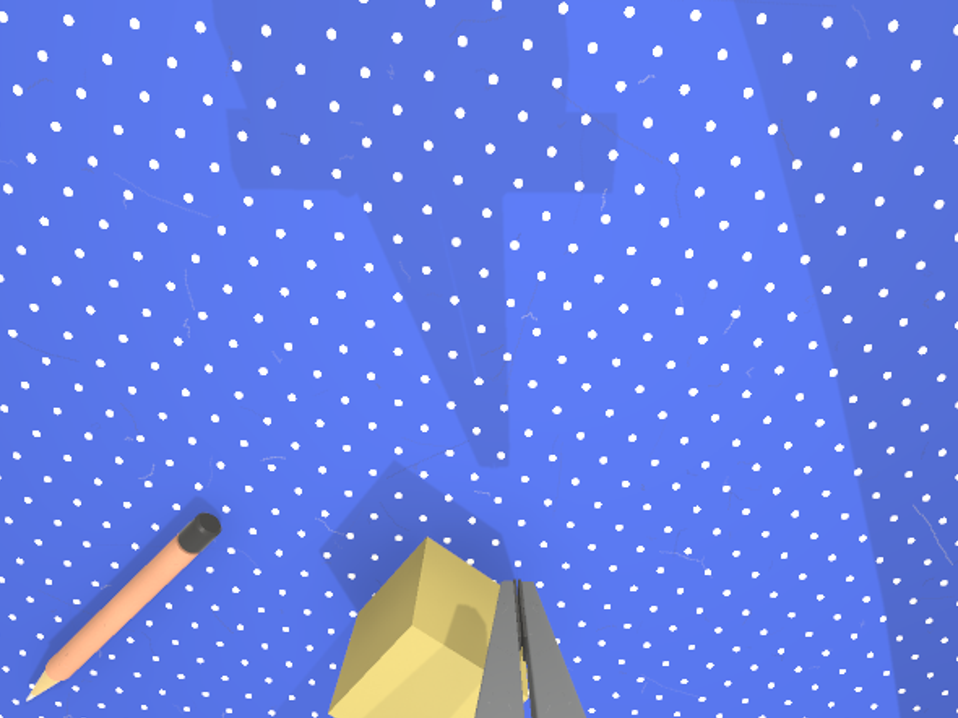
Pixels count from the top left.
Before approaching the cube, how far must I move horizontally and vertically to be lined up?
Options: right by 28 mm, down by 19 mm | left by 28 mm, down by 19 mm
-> left by 28 mm, down by 19 mm
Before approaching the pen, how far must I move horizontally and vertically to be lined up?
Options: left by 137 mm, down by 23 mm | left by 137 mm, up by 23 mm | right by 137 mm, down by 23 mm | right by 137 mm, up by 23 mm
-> left by 137 mm, down by 23 mm
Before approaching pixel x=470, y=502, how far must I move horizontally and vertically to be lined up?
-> Left by 15 mm, up by 12 mm.
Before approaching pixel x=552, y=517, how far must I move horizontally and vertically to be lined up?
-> Right by 14 mm, up by 6 mm.
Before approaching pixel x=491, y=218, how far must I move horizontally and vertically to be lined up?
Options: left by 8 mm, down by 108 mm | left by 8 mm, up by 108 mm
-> left by 8 mm, up by 108 mm
